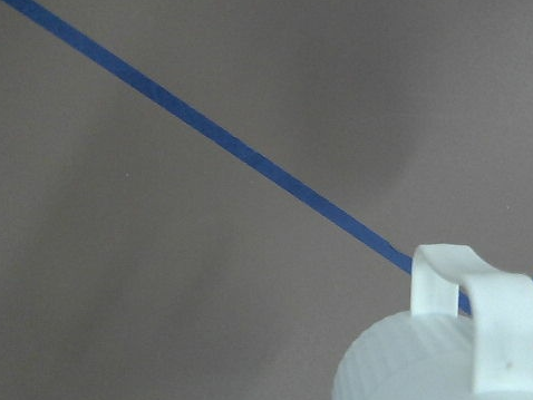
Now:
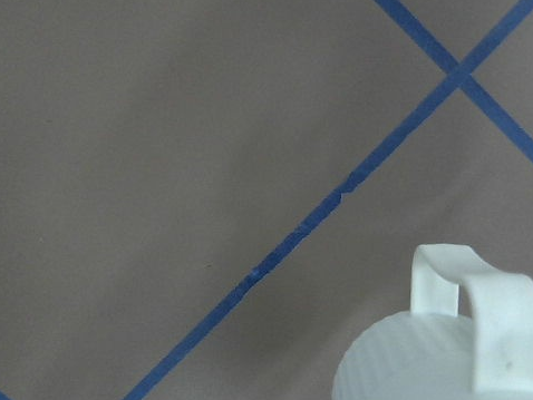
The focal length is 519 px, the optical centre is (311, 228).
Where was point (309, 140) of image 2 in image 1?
out of view
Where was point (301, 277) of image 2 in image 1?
out of view
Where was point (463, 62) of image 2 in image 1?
hidden
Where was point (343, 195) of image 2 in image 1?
out of view
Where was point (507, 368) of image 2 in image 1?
moved
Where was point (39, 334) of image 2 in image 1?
out of view
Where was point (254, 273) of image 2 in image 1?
out of view
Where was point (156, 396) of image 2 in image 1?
out of view
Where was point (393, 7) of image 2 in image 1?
hidden
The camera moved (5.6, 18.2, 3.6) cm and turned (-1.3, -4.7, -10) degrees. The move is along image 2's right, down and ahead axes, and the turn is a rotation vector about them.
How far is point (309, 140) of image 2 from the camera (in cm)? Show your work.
In image 1: out of view, so can't triangulate
Estimated depth ≈ 32.9 cm
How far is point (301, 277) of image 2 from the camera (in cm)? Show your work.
In image 1: out of view, so can't triangulate
Estimated depth ≈ 35.2 cm
